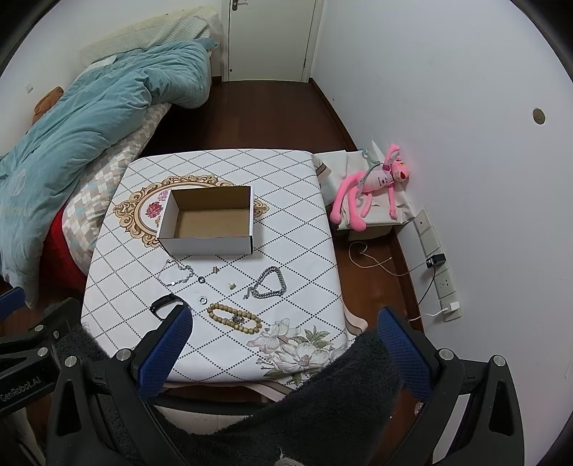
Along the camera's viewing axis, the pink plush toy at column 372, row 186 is 881 mm out.
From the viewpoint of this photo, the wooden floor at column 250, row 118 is 1464 mm away.
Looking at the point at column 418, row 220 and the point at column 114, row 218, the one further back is the point at column 418, row 220.
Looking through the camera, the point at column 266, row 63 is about 1731 mm away.
